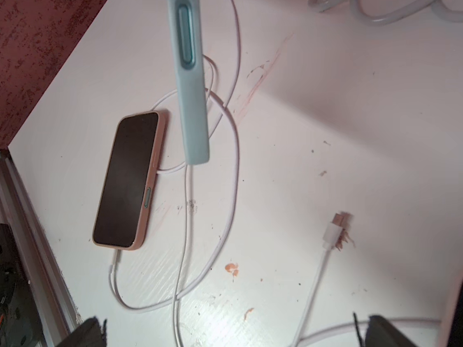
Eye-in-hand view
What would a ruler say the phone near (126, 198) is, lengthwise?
148 millimeters
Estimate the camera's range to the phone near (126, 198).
306 millimeters
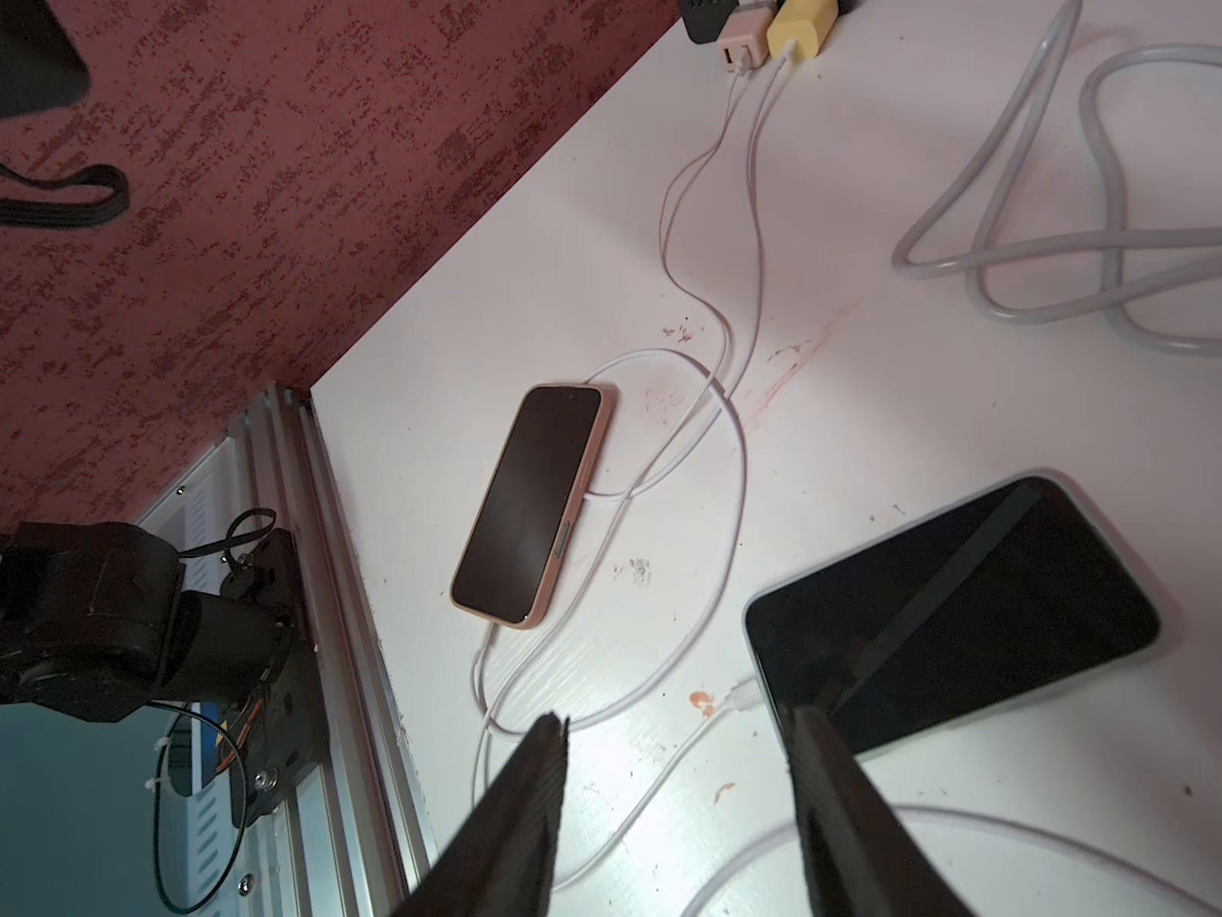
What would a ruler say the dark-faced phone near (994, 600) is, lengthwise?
147 millimeters
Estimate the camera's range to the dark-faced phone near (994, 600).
210 millimeters
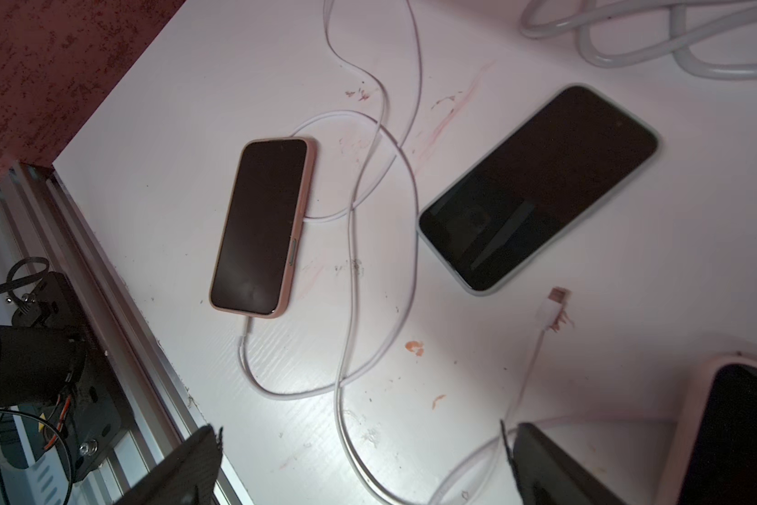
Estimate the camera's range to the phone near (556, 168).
206 millimeters
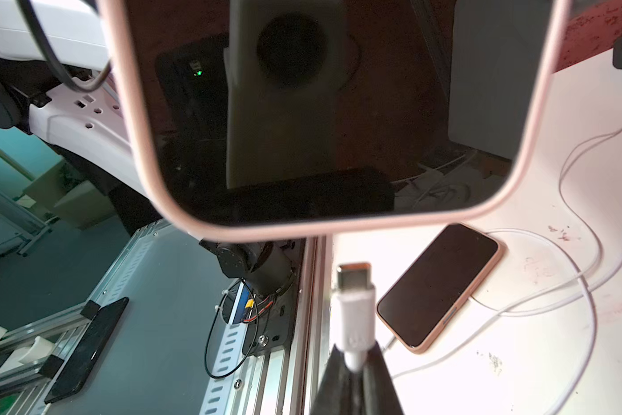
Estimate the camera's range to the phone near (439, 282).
335 millimeters
